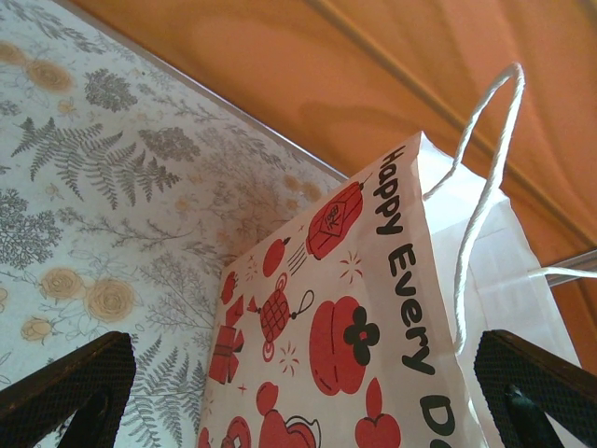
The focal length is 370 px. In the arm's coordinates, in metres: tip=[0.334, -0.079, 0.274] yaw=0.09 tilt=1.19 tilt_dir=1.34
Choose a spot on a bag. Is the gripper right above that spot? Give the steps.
Bag: pixel (334, 354)
Spot straight below the gripper: (85, 433)
Gap right in the image ~ 0.087 m
Gap up in the image ~ 0.032 m
Image right, in the arm's axes = (cos(yaw), sin(yaw)) = (cos(0.09), sin(0.09)) = (0.996, 0.090)
Image up, in the arm's axes = (-sin(yaw), cos(yaw)) = (-0.090, 0.996)
Move = gap right * image right + gap up * image up = 0.087 * (0.996, 0.090) + 0.032 * (-0.090, 0.996) = (0.084, 0.040) m
New position = tip + move = (0.334, -0.079) + (0.084, 0.040) = (0.418, -0.039) m
Distance to move = sqrt(0.084**2 + 0.040**2) = 0.093 m
Lined up (within 0.02 m)? 0.093 >= 0.02, so no
